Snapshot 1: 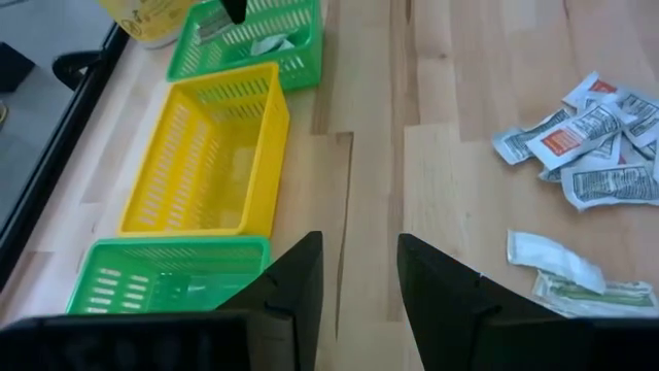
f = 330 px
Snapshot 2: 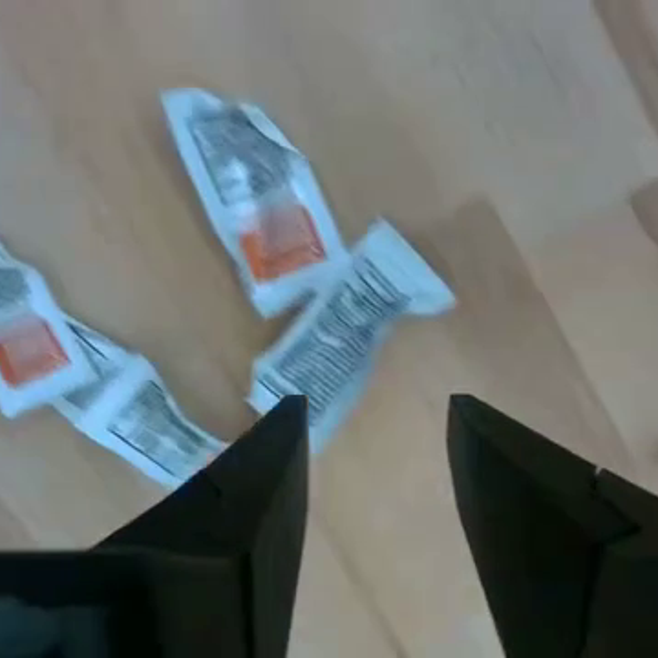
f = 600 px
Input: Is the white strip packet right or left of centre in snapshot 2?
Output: left
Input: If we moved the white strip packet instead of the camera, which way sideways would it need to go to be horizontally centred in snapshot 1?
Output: left
